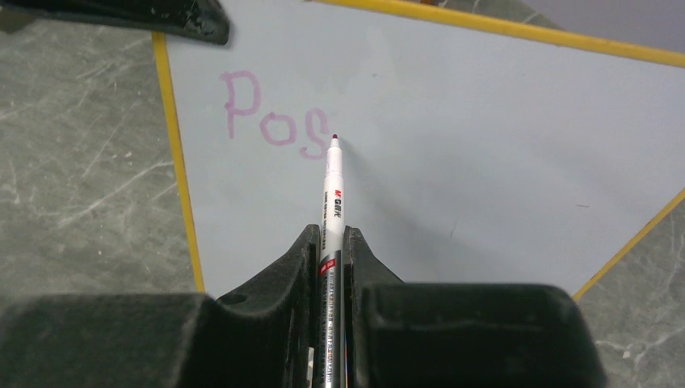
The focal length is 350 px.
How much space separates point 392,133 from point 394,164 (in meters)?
0.02

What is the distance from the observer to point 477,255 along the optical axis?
0.931 ft

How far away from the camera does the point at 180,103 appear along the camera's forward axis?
0.615 ft

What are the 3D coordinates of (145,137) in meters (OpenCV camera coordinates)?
(-0.218, -0.059, 0.373)

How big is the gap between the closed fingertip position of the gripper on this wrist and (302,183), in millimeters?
85

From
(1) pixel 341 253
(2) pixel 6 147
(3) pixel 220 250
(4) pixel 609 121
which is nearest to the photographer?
(1) pixel 341 253

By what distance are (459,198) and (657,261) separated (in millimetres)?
390

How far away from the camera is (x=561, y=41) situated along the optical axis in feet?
0.57

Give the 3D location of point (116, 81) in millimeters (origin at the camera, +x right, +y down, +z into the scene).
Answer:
(-256, -123, 383)

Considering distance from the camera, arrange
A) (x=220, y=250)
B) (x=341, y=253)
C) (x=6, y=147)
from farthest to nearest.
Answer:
(x=6, y=147)
(x=220, y=250)
(x=341, y=253)

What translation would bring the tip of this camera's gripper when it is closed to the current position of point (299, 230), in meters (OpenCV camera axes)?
(-0.030, 0.009, 0.106)

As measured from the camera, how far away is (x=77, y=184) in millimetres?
350

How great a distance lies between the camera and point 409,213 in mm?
249

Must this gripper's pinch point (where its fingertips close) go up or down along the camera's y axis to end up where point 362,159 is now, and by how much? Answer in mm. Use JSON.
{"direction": "up", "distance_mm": 39}

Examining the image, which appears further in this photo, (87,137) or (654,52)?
(87,137)

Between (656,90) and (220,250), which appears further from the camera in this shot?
(220,250)

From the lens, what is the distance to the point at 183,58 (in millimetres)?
172

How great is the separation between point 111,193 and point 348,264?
34.7 centimetres

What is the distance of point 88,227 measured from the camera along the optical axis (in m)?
0.34

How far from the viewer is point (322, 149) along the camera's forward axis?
211 millimetres

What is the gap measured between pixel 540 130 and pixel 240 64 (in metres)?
0.17

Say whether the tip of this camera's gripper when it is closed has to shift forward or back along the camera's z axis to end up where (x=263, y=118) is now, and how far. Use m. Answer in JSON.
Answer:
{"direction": "forward", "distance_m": 0.047}

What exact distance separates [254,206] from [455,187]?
136mm

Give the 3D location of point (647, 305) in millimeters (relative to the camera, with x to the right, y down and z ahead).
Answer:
(368, 140, 427)

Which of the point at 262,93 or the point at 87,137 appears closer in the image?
the point at 262,93

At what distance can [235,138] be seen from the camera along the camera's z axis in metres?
0.20

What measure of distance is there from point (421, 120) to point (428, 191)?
0.06m
